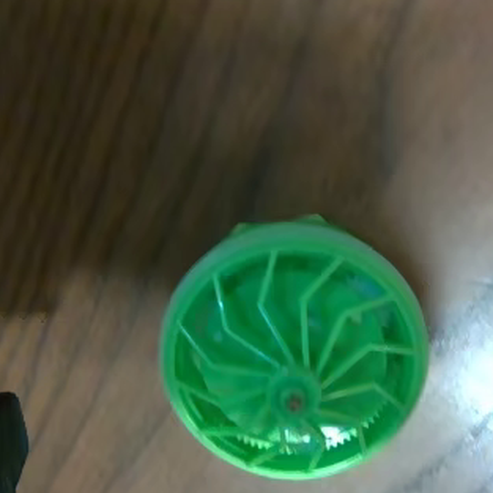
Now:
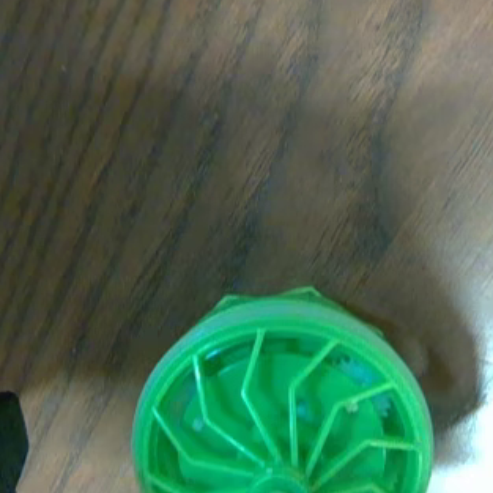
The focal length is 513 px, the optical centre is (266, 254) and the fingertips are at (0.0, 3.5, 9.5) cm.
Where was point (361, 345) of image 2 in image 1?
[365, 263]
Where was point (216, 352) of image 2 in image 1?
[233, 271]
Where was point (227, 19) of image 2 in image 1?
out of view
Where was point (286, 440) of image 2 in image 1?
[298, 347]
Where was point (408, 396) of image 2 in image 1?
[407, 308]
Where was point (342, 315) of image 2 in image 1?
[347, 237]
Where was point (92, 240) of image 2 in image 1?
[113, 176]
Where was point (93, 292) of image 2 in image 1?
[114, 225]
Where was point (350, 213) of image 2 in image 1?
[355, 146]
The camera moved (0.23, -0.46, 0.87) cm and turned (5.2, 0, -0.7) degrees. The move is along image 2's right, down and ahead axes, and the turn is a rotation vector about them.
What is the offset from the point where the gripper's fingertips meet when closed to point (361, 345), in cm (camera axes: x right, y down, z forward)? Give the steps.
In image 1: (365, 263)
Lens distortion: small
Corrected for the turn = (365, 263) rotated by (-5.2, 0, 0.7) degrees = (365, 311)
Disparity in y = 311 - 345 = -34 px
Pixels from centre = 311 - 254 = 57 px
Depth = (focal length * move down - pixels from centre * move ahead) / disparity = (513 * (-0.46) - 57 * 0.87) / (-34) = (-235.98 - 49.59) / (-34) = -285.57 / (-34) = 8.4 cm
Right of the camera = (x - centre x) * depth / focal length = (361 - 266) * 8.4 / 513 = 1.6 cm
Down from the camera = (y - centre y) * depth / focal length = (345 - 254) * 8.4 / 513 = 1.5 cm
From the fingertips = (right, down, depth) - fingertips = (1.6, 1.5, 8.4) - (0.0, 3.5, 9.5) = (1.6, -2.0, -1.1) cm
Is that point where the fingertips would close? no
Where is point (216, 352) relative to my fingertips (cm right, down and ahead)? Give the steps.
In image 1: (233, 271)
Lens distortion: small
Corrected for the turn = (233, 271) rotated by (-5.2, 0, 0.7) degrees = (232, 317)
Disparity in y = 317 - 352 = -35 px
Pixels from centre = 317 - 254 = 63 px
Depth = (focal length * move down - pixels from centre * move ahead) / disparity = (513 * (-0.46) - 63 * 0.87) / (-35) = (-235.98 - 54.81) / (-35) = -290.79 / (-35) = 8.3 cm
Right of the camera = (x - centre x) * depth / focal length = (216 - 266) * 8.3 / 513 = -0.8 cm
Down from the camera = (y - centre y) * depth / focal length = (352 - 254) * 8.3 / 513 = 1.6 cm
From the fingertips = (right, down, depth) - fingertips = (-0.8, 1.6, 8.3) - (0.0, 3.5, 9.5) = (-0.8, -1.9, -1.2) cm
Is that point where the fingertips would close? no
